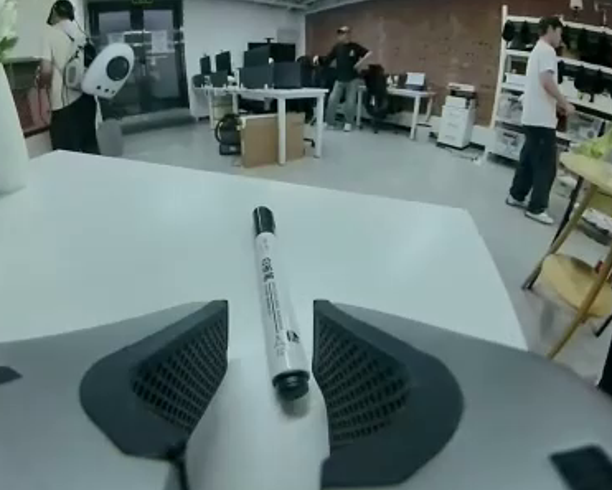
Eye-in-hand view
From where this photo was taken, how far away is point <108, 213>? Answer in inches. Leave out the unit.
8.4
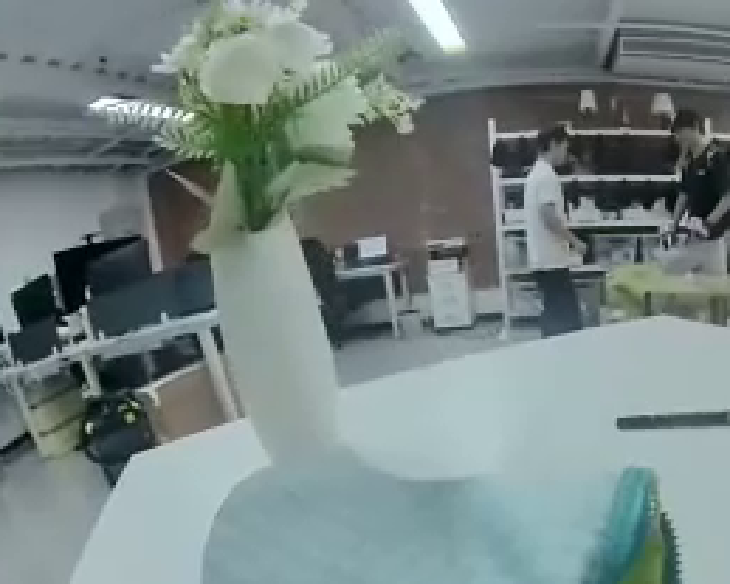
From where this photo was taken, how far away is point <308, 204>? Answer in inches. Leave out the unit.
214.5
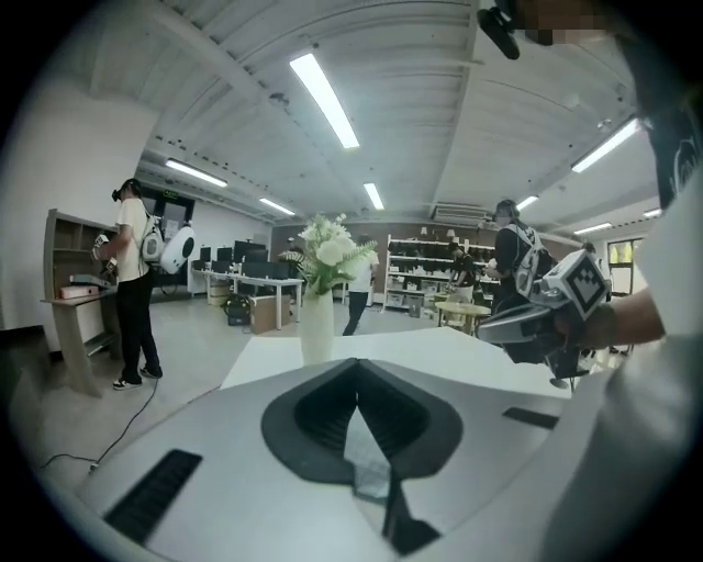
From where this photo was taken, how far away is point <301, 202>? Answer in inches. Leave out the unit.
174.1
